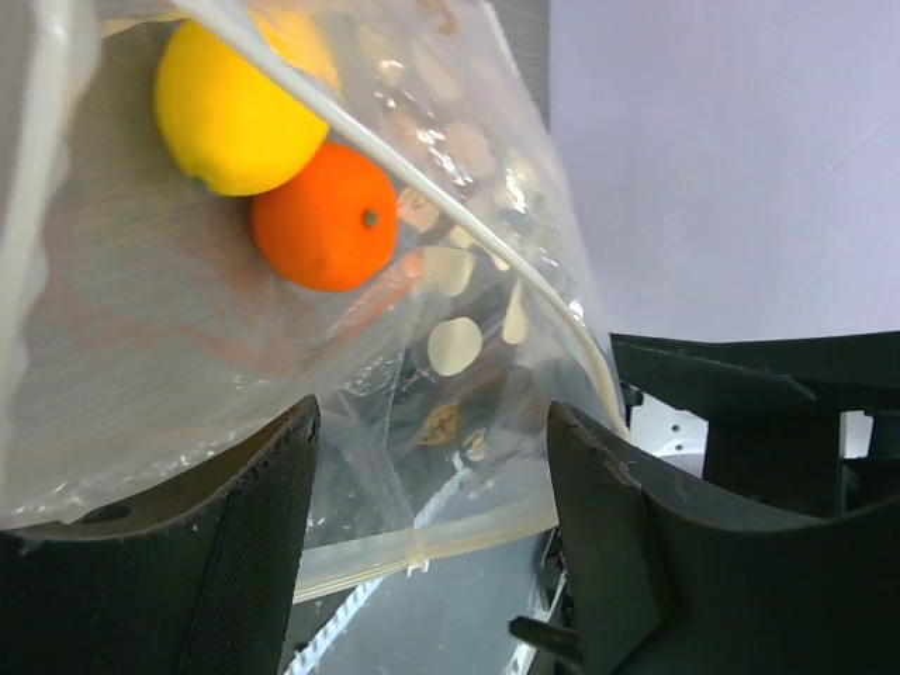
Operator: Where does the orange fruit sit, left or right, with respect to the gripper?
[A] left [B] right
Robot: A
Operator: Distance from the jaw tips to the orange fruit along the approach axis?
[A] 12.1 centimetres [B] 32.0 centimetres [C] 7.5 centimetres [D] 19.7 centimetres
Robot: A
